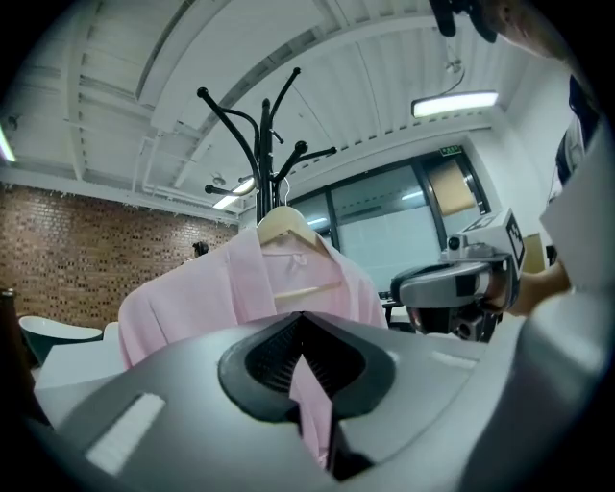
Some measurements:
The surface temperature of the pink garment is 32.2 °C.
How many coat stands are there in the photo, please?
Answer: One
depth check: the robe at (231, 288) beyond pixel (179, 154)?
Answer: No.
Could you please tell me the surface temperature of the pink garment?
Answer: 32.2 °C
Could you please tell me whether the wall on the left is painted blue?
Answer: No, it isn't.
In the actual world, the robe at (231, 288) is how far from pixel (338, 200) in m?
Answer: 2.67
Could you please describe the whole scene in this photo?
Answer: A pink garment hangs on a wooden hanger from a black coat stand in a room with a white ceiling and a brick wall. A grey and black gripper fills the foreground, and a similar-looking device is held on the right near a person who is only partly in view. Large windows or glass panels are in the background.
